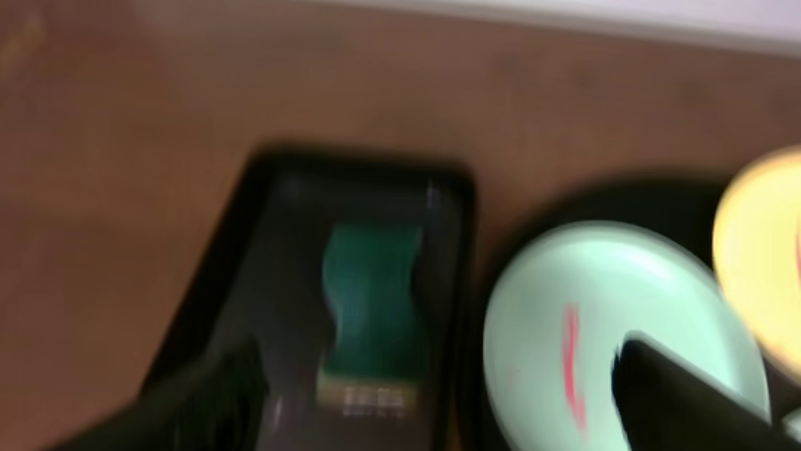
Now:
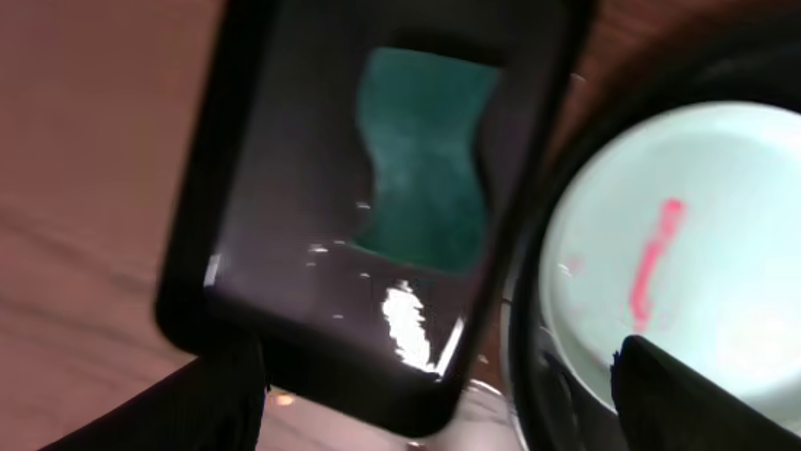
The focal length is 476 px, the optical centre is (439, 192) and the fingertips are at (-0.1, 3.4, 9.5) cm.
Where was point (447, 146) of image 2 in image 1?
[392, 285]
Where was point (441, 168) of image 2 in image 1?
[390, 300]
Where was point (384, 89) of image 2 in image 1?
[342, 255]
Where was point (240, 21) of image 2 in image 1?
[233, 225]
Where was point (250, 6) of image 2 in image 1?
[240, 218]
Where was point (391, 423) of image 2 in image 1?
out of view
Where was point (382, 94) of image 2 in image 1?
[341, 259]
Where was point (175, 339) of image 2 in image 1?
out of view
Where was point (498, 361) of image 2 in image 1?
out of view
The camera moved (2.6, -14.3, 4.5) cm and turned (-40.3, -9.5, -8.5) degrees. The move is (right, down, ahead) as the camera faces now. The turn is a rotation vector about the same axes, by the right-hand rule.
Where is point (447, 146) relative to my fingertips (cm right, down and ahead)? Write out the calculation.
Same point in image 1: (392, 285)
Lens distortion: small
Corrected for the turn = (392, 285) rotated by (40.3, 9.5, 8.5) degrees = (487, -77)
Shift in y = -77 - 146 = -223 px
Pixels from centre = -77 - 192 = -269 px
Depth = (focal length * move down - pixels from centre * move ahead) / shift = (476 * (-14.3) - (-269) * 4.5) / (-223) = (-6806.8 - (-1210.5)) / (-223) = -5596.3 / (-223) = 25.1 cm
Right of the camera = (x - centre x) * depth / focal length = (447 - 439) * 25.1 / 476 = 0.4 cm
Down from the camera = (y - centre y) * depth / focal length = (146 - 192) * 25.1 / 476 = -2.4 cm
Offset = (right, down, depth) - fingertips = (0.4, -2.4, 25.1) - (-0.1, 3.4, 9.5) = (0.5, -5.8, 15.6) cm
Is that point where the fingertips would close? no
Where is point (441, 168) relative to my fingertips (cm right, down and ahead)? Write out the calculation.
Same point in image 1: (390, 300)
Lens distortion: small
Corrected for the turn = (390, 300) rotated by (40.3, 9.5, 8.5) degrees = (482, -58)
Shift in y = -58 - 168 = -226 px
Pixels from centre = -58 - 192 = -250 px
Depth = (focal length * move down - pixels from centre * move ahead) / shift = (476 * (-14.3) - (-250) * 4.5) / (-226) = (-6806.8 - (-1125)) / (-226) = -5681.8 / (-226) = 25.1 cm
Right of the camera = (x - centre x) * depth / focal length = (441 - 439) * 25.1 / 476 = 0.1 cm
Down from the camera = (y - centre y) * depth / focal length = (168 - 192) * 25.1 / 476 = -1.3 cm
Offset = (right, down, depth) - fingertips = (0.1, -1.3, 25.1) - (-0.1, 3.4, 9.5) = (0.2, -4.7, 15.6) cm
Is that point where the fingertips would close? no
